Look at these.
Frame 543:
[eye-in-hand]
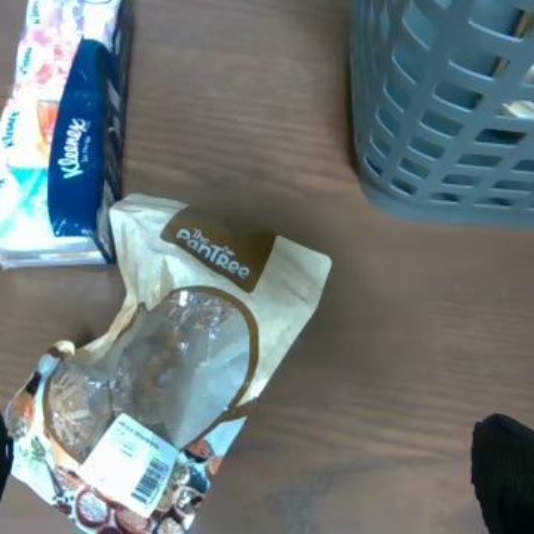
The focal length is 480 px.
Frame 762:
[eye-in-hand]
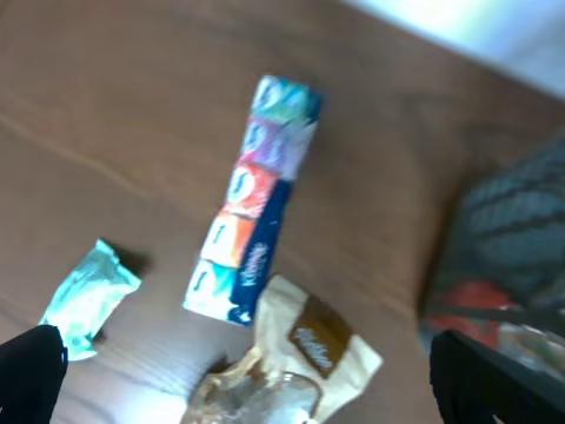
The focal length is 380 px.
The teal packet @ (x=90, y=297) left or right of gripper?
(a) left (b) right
(a)
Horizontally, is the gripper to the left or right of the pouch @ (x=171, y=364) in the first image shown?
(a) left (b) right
(b)
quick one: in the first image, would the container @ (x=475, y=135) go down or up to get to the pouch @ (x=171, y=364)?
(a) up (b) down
(b)
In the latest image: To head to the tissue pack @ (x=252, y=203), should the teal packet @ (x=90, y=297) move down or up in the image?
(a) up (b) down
(a)
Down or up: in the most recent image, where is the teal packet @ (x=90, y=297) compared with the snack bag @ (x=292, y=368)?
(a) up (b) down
(a)
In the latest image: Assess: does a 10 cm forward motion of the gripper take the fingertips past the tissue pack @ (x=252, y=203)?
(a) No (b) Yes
(a)
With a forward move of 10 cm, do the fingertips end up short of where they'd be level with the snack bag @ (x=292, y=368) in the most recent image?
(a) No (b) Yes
(b)
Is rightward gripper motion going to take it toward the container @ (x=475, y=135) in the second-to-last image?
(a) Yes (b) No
(a)
